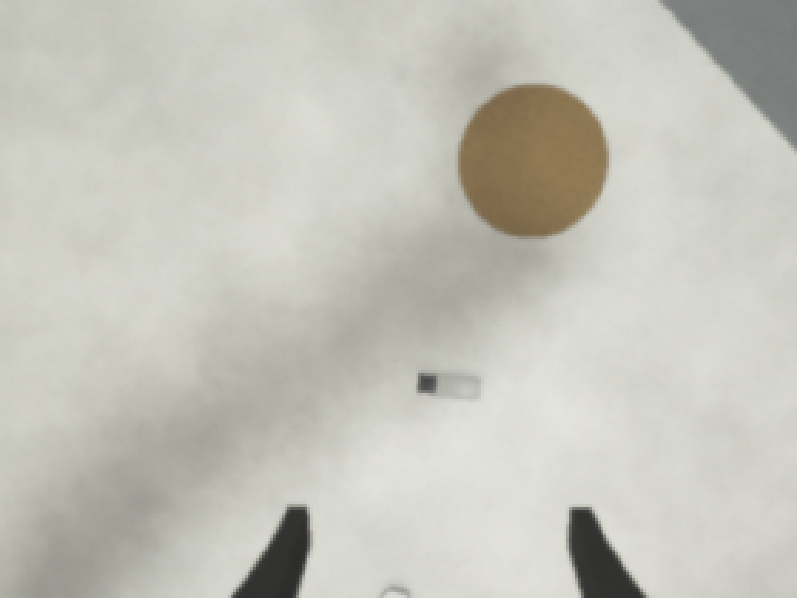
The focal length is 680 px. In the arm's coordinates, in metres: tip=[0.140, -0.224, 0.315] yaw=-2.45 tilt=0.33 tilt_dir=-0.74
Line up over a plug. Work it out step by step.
Plug: at (451, 385)
Spot straight below the gripper: (462, 387)
Gap right in the picture ≈ -0.007 m
Gap up in the picture ≈ 0.001 m
Picture right, in the arm's axes = (cos(yaw), sin(yaw)) = (cos(-2.45), sin(-2.45)) = (-0.770, -0.638)
Picture up, in the arm's axes = (-sin(yaw), cos(yaw)) = (0.638, -0.770)
Move = gap right × picture right + gap up × picture up = -0.007 × (-0.770, -0.638) + 0.001 × (0.638, -0.770) = (0.006, 0.004) m
Goal = tip + move = (0.140, -0.224) + (0.006, 0.004) = (0.146, -0.220) m
Length of the move = √(0.006² + 0.004²) = 0.007 m
Lined up before the move (within 0.02 m)? 0.007 < 0.02, so yes
